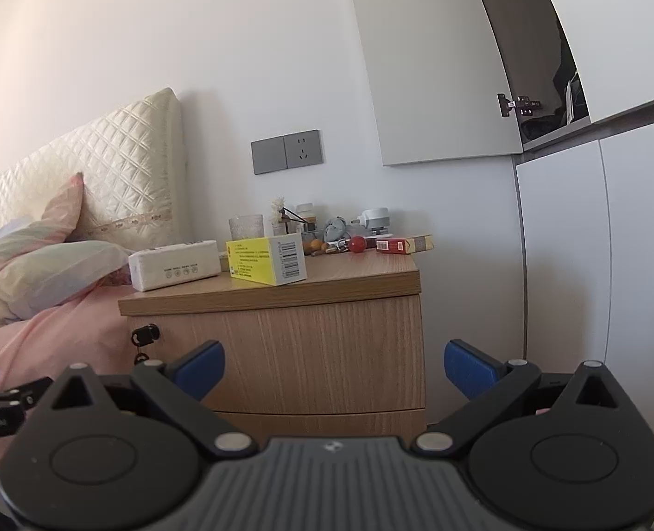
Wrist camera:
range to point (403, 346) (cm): 35.7
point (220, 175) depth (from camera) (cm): 82.0
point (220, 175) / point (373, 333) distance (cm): 63.2
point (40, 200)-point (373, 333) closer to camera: point (373, 333)
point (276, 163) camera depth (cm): 79.5
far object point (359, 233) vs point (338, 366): point (359, 233)
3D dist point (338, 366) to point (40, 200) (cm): 94.6
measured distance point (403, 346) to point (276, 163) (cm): 58.6
